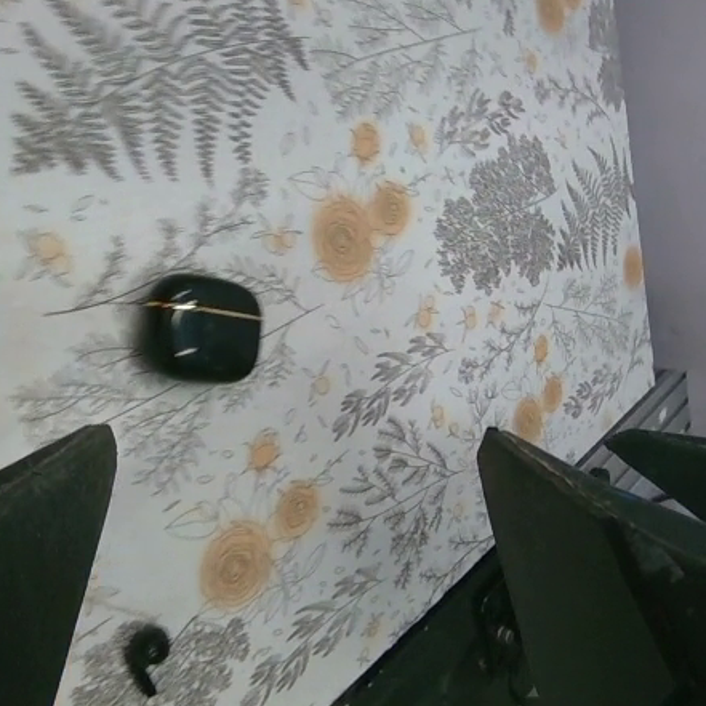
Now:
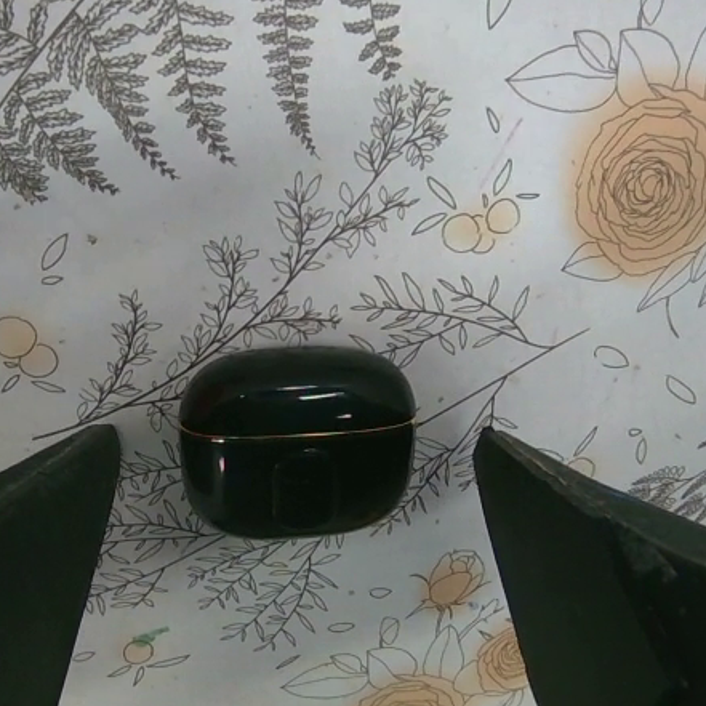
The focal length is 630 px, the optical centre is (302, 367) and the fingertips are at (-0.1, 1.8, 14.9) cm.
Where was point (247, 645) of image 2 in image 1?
[148, 490]
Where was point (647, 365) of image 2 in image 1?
[347, 329]
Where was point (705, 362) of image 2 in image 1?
[369, 332]
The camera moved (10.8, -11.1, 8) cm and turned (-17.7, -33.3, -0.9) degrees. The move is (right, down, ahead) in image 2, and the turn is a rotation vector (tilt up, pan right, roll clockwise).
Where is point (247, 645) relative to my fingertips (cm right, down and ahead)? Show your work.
Same point in image 1: (148, 490)
Lens distortion: small
Without the rotation = (148, 490) rotated by (17.7, 33.3, 0.9) degrees = (528, 289)
Parallax in y = 289 - 645 = -356 px
Pixels from centre = 289 - 367 = -78 px
Depth = (focal length * move down - pixels from centre * move ahead) / parallax = (630 * (-11.1) - (-78) * 8) / (-356) = (-6993 - (-624)) / (-356) = -6369 / (-356) = 17.9 cm
Right of the camera = (x - centre x) * depth / focal length = (247 - 302) * 17.9 / 630 = -1.6 cm
Down from the camera = (y - centre y) * depth / focal length = (645 - 367) * 17.9 / 630 = 7.9 cm
Offset = (right, down, depth) - fingertips = (-1.6, 7.9, 17.9) - (-0.1, 1.8, 14.9) = (-1.5, 6.1, 3.0) cm
Between the fingers? no
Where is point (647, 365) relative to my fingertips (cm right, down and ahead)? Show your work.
Same point in image 1: (347, 329)
Lens distortion: small
Without the rotation = (347, 329) rotated by (17.7, 33.3, 0.9) degrees = (814, 82)
Parallax in y = 82 - 365 = -283 px
Pixels from centre = 82 - 367 = -285 px
Depth = (focal length * move down - pixels from centre * move ahead) / parallax = (630 * (-11.1) - (-285) * 8) / (-283) = (-6993 - (-2280)) / (-283) = -4713 / (-283) = 16.7 cm
Right of the camera = (x - centre x) * depth / focal length = (647 - 302) * 16.7 / 630 = 9.1 cm
Down from the camera = (y - centre y) * depth / focal length = (365 - 367) * 16.7 / 630 = -0.1 cm
Offset = (right, down, depth) - fingertips = (9.1, -0.1, 16.7) - (-0.1, 1.8, 14.9) = (9.2, -1.9, 1.8) cm
Between the fingers? no
